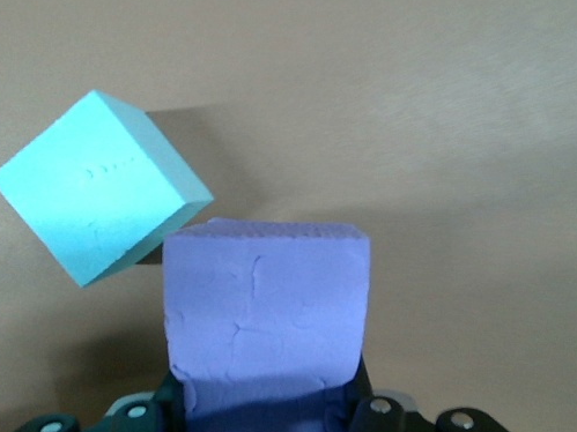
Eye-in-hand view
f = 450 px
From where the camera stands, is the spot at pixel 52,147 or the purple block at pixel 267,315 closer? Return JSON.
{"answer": "purple block at pixel 267,315"}
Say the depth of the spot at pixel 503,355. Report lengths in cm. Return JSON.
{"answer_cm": 24.5}
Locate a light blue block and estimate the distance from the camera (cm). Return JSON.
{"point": [95, 185], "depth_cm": 18.8}
